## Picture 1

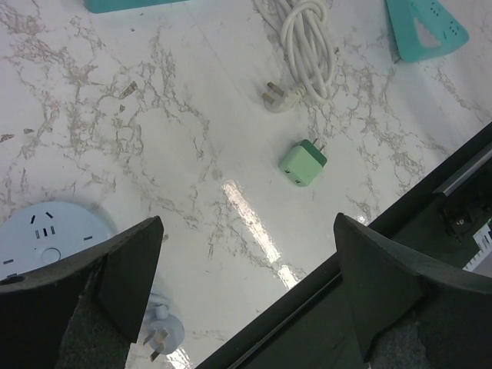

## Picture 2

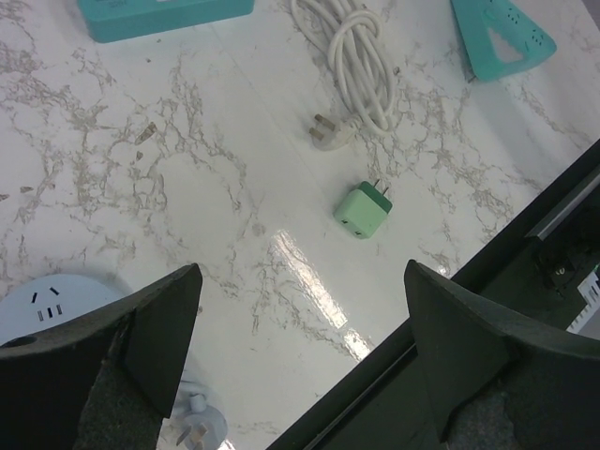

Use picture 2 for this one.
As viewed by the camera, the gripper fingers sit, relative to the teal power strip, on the right.
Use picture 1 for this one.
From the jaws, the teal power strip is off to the right as seen in the photo.
